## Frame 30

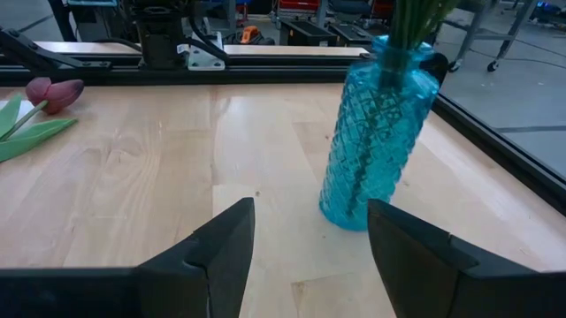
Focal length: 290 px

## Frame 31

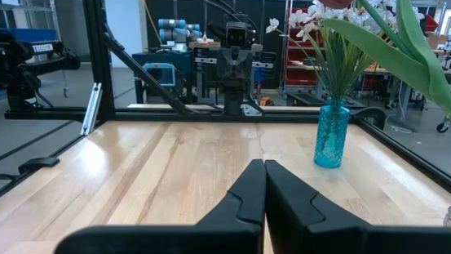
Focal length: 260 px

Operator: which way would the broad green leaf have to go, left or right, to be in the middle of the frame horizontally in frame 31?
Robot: Left
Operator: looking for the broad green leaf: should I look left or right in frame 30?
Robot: Left
